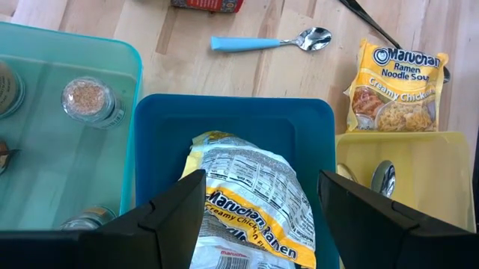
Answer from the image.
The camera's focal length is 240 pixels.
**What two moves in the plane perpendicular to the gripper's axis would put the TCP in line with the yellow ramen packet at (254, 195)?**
The sideways and vertical offset from the gripper's axis to the yellow ramen packet at (254, 195) is 0.001 metres left and 0.048 metres down.

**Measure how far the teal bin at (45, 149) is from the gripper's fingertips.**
From the fingertips, the distance to the teal bin at (45, 149) comes to 0.236 metres.

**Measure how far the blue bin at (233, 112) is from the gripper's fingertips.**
From the fingertips, the distance to the blue bin at (233, 112) comes to 0.167 metres.

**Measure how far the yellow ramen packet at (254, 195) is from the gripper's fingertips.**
From the fingertips, the distance to the yellow ramen packet at (254, 195) comes to 0.076 metres.

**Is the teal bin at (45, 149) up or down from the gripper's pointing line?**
For pointing at the teal bin at (45, 149), the required vertical shift in gripper coordinates is down.

